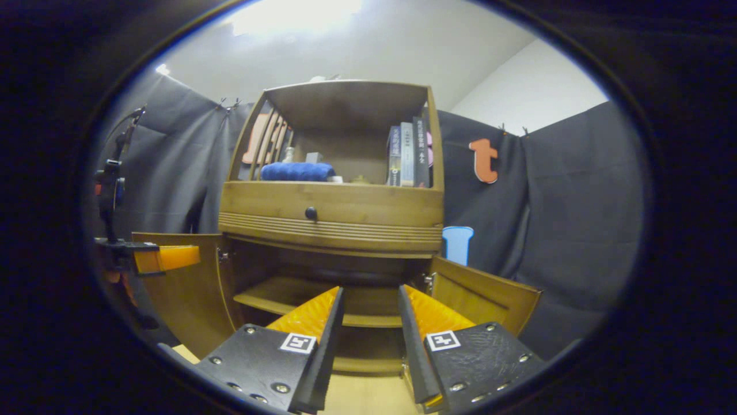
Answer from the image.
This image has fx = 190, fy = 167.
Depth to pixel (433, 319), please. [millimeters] 83
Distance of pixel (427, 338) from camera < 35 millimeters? no
